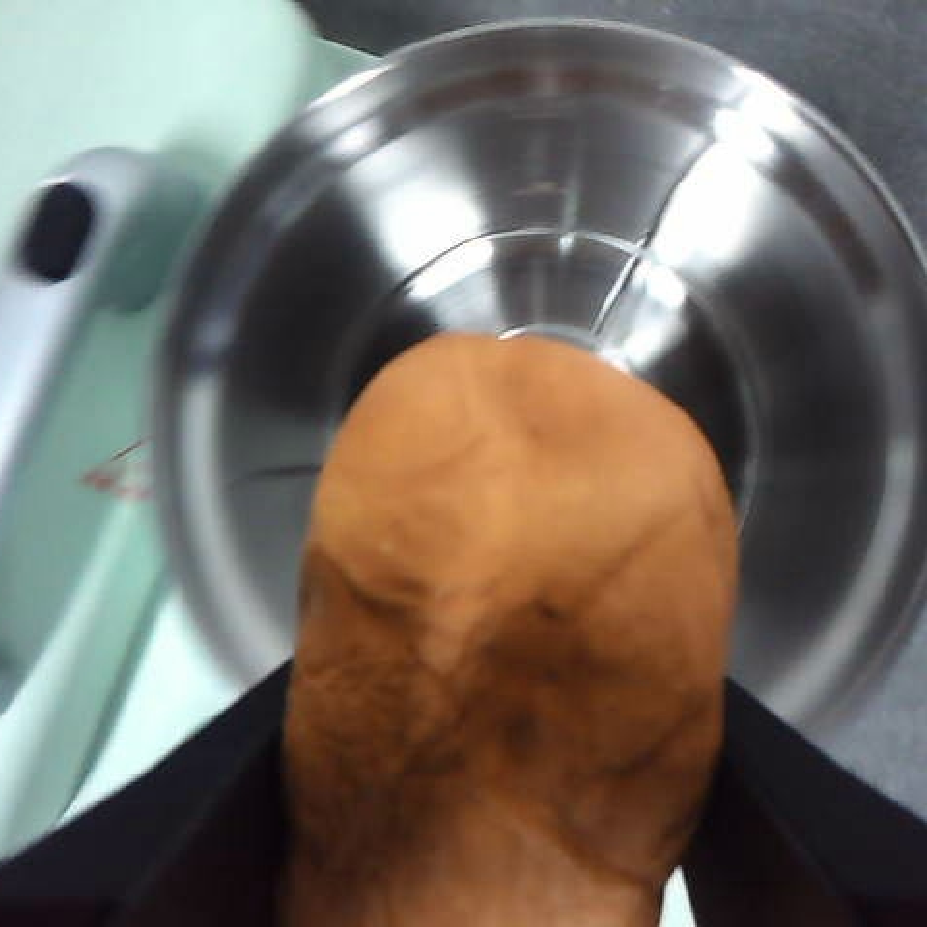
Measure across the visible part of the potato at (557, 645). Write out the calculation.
True size ≈ 4.5 cm
Edge pixels: (300, 620), (725, 662)
Size in pixels = √((725 - 300)² + (662 - 620)²) = 427 px
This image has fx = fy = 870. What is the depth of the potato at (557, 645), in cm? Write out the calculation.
Distance = focal length × true size / size in pixels = 870 × 4.5 / 427 = 9.2 cm
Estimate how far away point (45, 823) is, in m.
0.24
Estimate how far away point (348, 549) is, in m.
0.09
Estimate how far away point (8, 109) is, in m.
0.23
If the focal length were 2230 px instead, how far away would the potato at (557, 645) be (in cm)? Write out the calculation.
Distance = focal length × true size / size in pixels = 2230 × 4.5 / 427 = 23.5 cm
